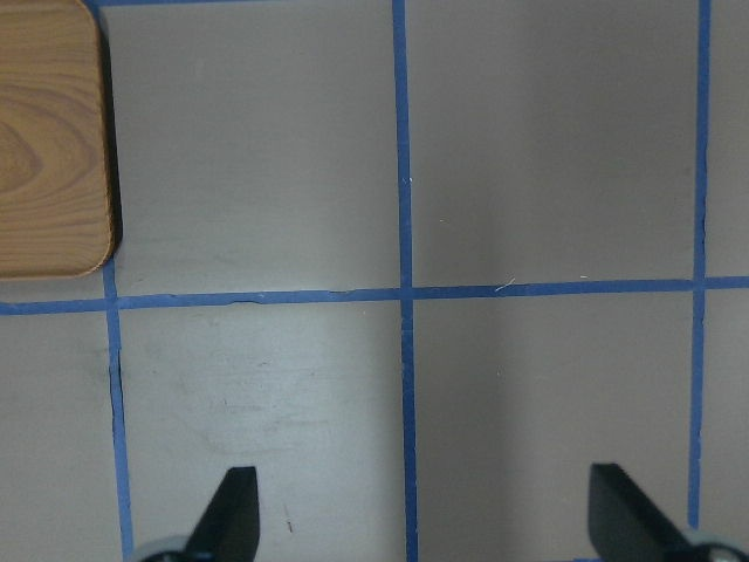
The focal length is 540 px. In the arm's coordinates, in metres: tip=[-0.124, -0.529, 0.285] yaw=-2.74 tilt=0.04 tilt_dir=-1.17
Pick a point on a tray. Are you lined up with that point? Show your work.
Tray: pixel (47, 141)
Going straight down, the gripper lands at: (393, 330)
Offset right in the image ≈ -0.274 m
Offset up in the image ≈ 0.155 m
Image right, in the arm's axes = (cos(yaw), sin(yaw)) = (cos(-2.74), sin(-2.74)) = (-0.920, -0.391)
Image up, in the arm's axes = (-sin(yaw), cos(yaw)) = (0.391, -0.920)
Move = offset right · image right + offset up · image up = -0.274 · (-0.920, -0.391) + 0.155 · (0.391, -0.920) = (0.313, -0.035) m
New position = tip + move = (-0.124, -0.529) + (0.313, -0.035) = (0.189, -0.564) m
Length of the move = √(0.313² + (-0.035)²) = 0.315 m
Lined up (within 0.02 m)? 0.315 ≥ 0.02, so no
